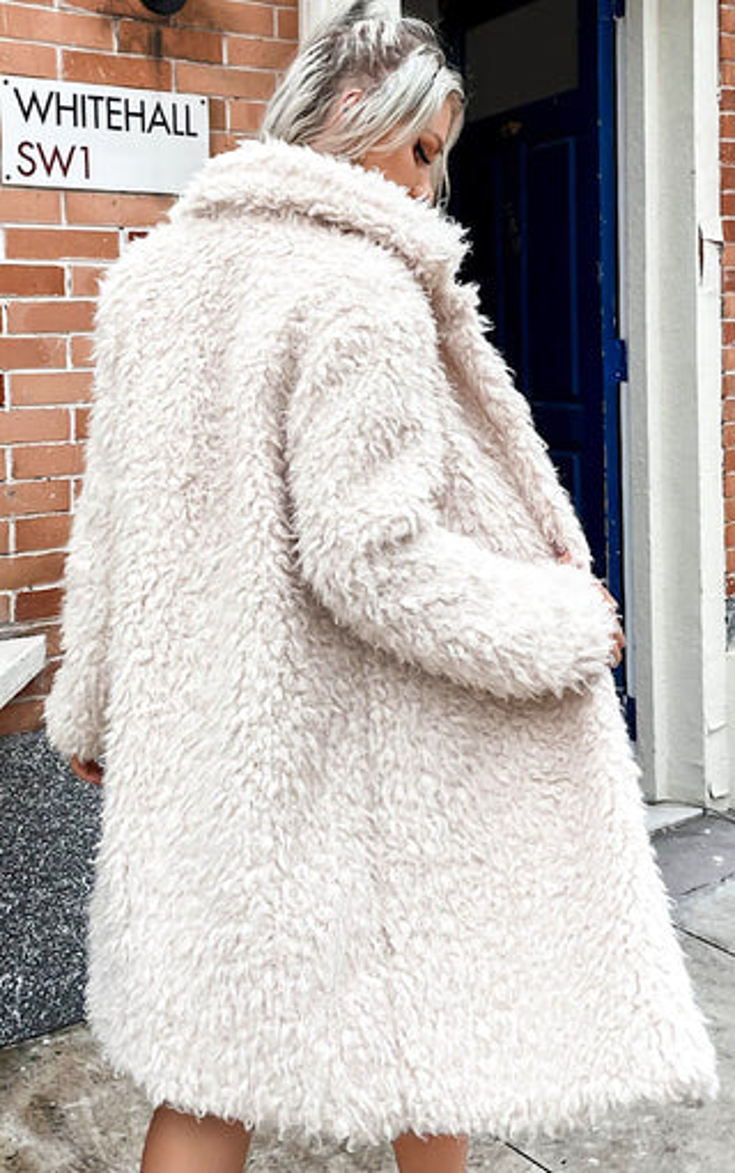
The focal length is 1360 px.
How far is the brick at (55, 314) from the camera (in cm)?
288.7
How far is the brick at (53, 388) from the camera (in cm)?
290.2
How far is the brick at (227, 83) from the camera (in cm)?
307.0
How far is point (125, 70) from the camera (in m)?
2.914
